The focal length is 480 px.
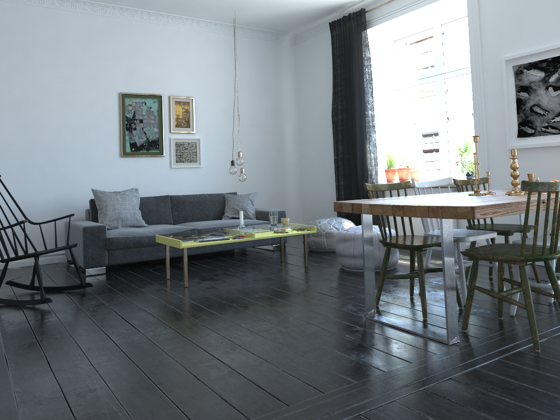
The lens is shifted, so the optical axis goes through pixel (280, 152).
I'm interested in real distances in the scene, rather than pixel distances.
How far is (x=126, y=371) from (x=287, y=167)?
5.27 meters

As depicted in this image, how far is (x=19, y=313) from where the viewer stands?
337 centimetres

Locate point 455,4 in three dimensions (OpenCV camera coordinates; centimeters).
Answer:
(197, -166, 539)

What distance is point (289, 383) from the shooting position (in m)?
2.06

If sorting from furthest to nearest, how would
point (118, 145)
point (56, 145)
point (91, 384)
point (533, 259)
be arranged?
point (118, 145) > point (56, 145) > point (533, 259) > point (91, 384)

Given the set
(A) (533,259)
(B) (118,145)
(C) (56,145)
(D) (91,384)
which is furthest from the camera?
(B) (118,145)

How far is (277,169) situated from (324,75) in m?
1.57

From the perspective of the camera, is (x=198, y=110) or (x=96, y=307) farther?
(x=198, y=110)

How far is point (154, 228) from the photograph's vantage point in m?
5.24

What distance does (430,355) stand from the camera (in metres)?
2.32

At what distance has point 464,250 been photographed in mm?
2677

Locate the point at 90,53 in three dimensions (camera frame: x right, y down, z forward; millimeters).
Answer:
(-2324, -1211, 5906)

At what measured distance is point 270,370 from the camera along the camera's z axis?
2.21m

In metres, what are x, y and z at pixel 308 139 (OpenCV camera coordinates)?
(0.44, -0.20, 7.33)

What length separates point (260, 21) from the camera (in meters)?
6.79

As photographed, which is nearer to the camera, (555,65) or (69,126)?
(555,65)

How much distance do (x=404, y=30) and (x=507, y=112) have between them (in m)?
2.16

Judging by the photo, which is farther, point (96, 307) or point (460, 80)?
point (460, 80)

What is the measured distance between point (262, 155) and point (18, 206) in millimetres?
3647

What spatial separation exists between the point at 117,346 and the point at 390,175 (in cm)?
429

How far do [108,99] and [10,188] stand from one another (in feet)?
4.93

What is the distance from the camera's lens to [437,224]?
3.68 metres

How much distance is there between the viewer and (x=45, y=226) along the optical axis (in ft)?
18.1
